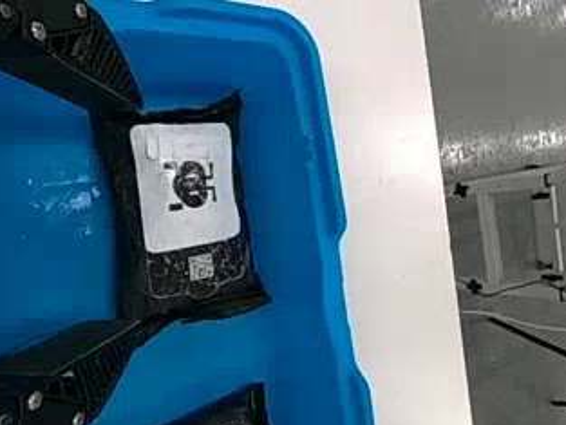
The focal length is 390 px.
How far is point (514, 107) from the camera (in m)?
1.848
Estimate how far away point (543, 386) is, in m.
1.887
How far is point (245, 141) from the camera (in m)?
0.247
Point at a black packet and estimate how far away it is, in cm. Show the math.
Location: (190, 279)
Edge pixels: (166, 113), (195, 321)
Size in the image = sqrt((195 - 166)^2 + (321 - 113)^2) = 210 px
Real size: about 11.5 cm
Depth = focal length * real size / size in the image = 390 * 11.5 / 210 = 21.4 cm
